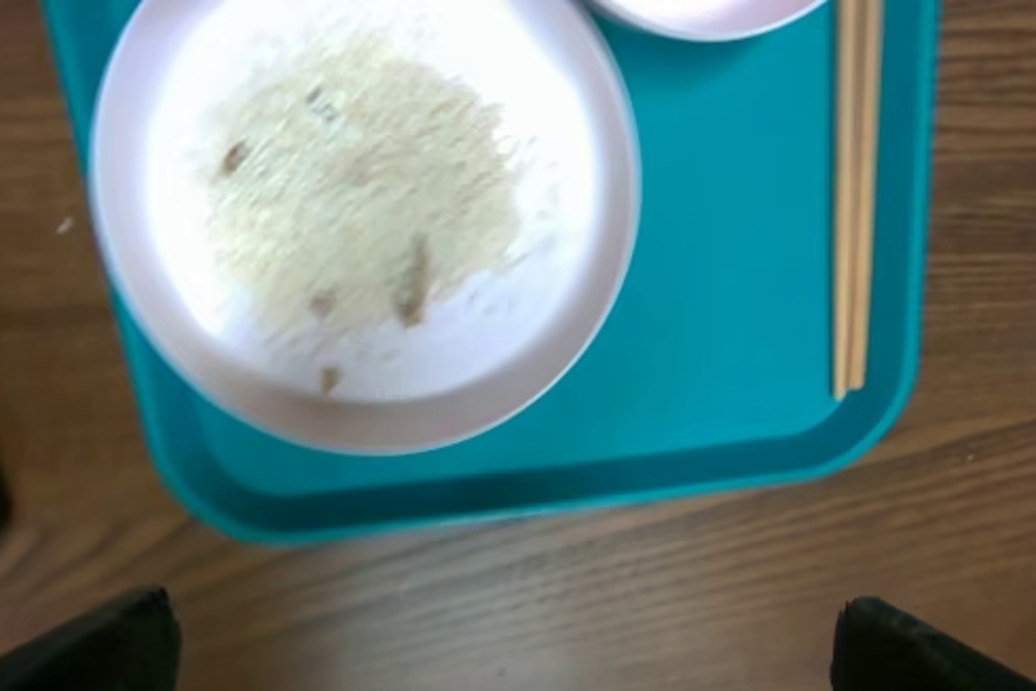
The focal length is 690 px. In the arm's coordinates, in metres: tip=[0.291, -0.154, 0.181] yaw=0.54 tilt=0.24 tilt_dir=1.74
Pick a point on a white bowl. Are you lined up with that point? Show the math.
White bowl: at (445, 377)
Going straight down, the gripper lands at: (468, 360)
Error right in the image ≈ -0.009 m
Error up in the image ≈ -0.006 m
Image right, in the arm's axes = (cos(yaw), sin(yaw)) = (cos(0.54), sin(0.54)) = (0.858, 0.514)
Image up, in the arm's axes = (-sin(yaw), cos(yaw)) = (-0.514, 0.858)
Move = error right * image right + error up * image up = -0.009 * (0.858, 0.514) + (-0.006) * (-0.514, 0.858) = (-0.005, -0.010) m
Goal = tip + move = (0.291, -0.154) + (-0.005, -0.010) = (0.286, -0.164) m
Length of the move = sqrt((-0.005)^2 + (-0.010)^2) = 0.011 m
Lined up (within 0.02 m)? 0.011 < 0.02, so yes
